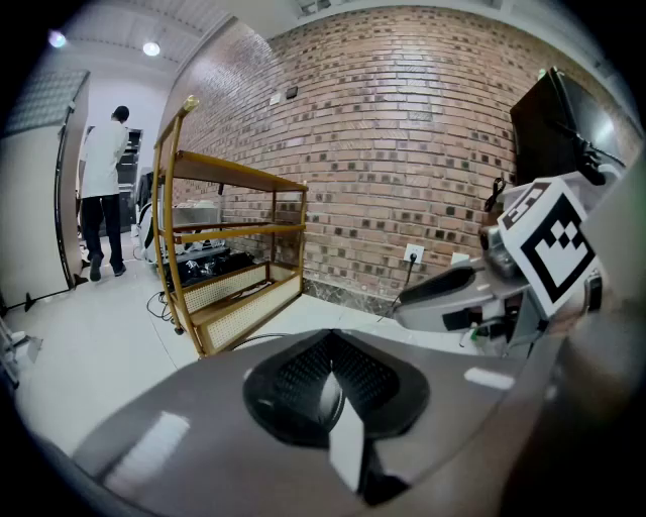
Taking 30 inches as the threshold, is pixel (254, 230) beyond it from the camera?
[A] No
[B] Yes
A
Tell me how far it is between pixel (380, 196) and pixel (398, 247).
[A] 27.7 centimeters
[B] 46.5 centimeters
A
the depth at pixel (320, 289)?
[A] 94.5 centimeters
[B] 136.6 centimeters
A
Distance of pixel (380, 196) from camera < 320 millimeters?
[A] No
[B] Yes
A
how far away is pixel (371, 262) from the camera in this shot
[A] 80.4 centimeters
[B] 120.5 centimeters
A
